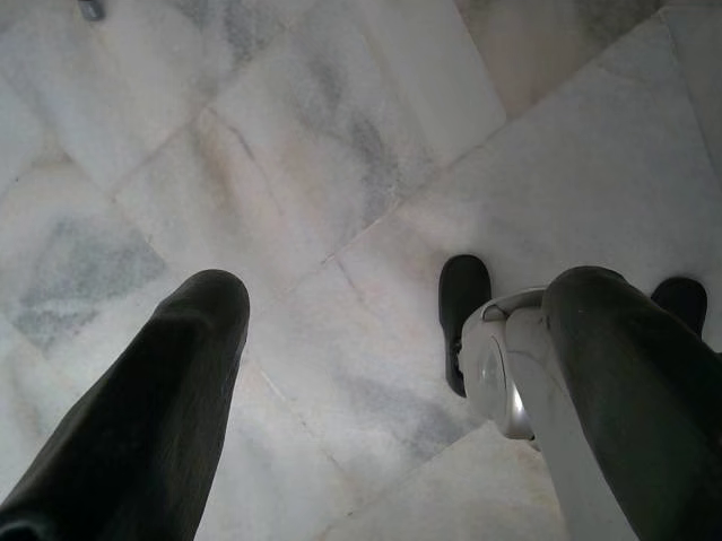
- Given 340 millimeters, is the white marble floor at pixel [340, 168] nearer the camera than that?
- Nope
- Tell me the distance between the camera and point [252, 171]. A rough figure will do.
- The camera depth at point [252, 171] is 618 millimeters.
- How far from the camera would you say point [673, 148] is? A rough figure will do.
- Point [673, 148] has a depth from the camera of 563 millimeters.
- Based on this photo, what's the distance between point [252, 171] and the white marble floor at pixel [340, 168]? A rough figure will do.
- The direct distance between point [252, 171] and the white marble floor at pixel [340, 168] works out to 119 millimeters.
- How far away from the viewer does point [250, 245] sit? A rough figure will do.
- The distance from the camera to point [250, 245] is 629 millimeters.
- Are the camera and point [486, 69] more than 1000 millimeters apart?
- Nope
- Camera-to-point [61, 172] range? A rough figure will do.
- The range from the camera to point [61, 172] is 644 millimeters.
